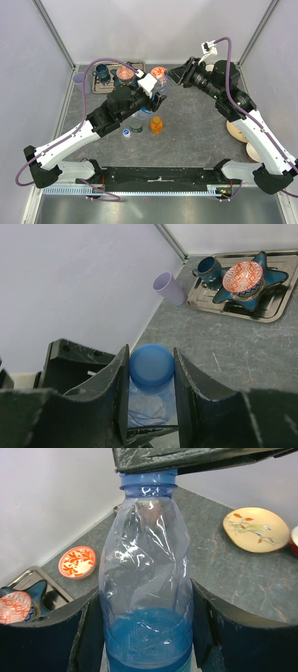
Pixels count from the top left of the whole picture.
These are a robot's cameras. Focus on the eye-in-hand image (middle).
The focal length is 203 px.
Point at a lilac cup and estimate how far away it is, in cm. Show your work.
Location: (169, 288)
Opposite edges: (158, 276), (179, 305)
Apparent span = sqrt((179 - 158)**2 + (305 - 276)**2) = 36 px
Real span ~ 14.2 cm
Depth = focal length * real span / apparent span = 203 * 14.2 / 36 = 80.1 cm
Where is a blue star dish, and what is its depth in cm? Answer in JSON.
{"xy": [227, 296], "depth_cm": 65.0}
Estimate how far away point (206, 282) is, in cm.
77.0
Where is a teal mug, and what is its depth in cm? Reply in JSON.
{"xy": [207, 266], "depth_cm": 75.7}
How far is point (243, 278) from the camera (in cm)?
64.6
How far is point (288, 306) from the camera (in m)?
0.543
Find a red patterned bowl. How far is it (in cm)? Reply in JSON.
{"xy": [243, 277], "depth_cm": 64.6}
